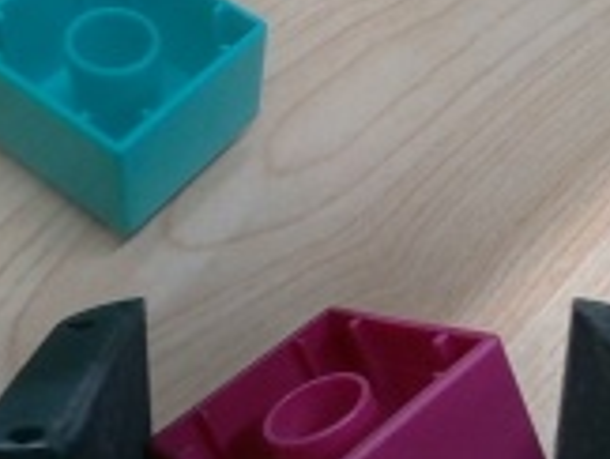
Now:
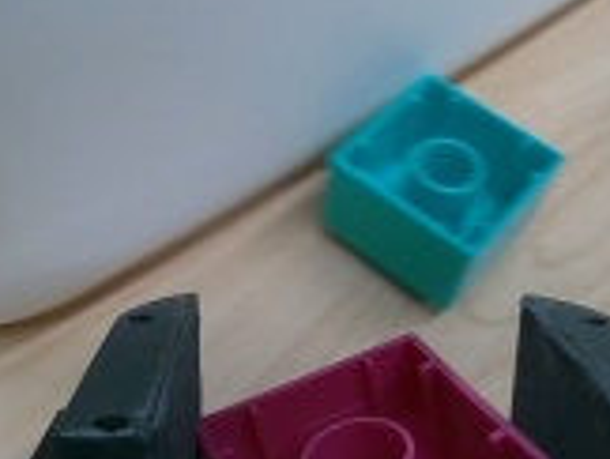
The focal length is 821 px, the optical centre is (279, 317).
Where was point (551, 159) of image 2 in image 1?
[246, 28]
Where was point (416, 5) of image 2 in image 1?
out of view
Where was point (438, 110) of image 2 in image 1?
out of view
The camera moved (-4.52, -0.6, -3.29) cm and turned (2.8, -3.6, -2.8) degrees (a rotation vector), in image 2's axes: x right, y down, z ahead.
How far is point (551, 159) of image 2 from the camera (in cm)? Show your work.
Same point in image 1: (246, 28)
Lens distortion: small
Corrected for the turn = (246, 28) rotated by (-2.8, 3.6, 2.8) degrees = (311, 72)
Disparity in x = 311 - 551 = -240 px
Pixels from centre = 311 - 279 = 32 px
Depth = (focal length * move right - pixels from centre * move ahead) / disparity = (821 * (-4.52) - 32 * (-3.29)) / (-240) = (-3710.92 - (-105.28)) / (-240) = -3605.64 / (-240) = 15.0 cm
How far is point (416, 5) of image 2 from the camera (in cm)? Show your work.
Same point in image 1: out of view, so can't triangulate
Estimated depth: about 14.7 cm
